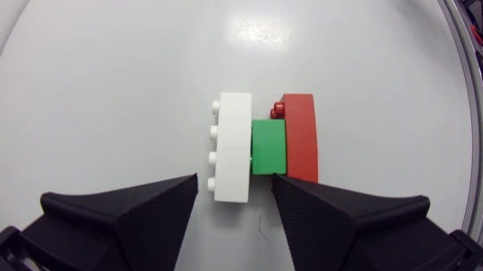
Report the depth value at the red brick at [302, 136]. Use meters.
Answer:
~0.113 m
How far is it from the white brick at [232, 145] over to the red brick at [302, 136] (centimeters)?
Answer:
~4.1 cm
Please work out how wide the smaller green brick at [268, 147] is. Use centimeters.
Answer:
~1.9 cm
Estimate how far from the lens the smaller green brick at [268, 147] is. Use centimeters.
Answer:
~11.3 cm
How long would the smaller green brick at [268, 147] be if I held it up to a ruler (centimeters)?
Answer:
~3.1 cm
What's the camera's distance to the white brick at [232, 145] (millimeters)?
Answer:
~115 mm
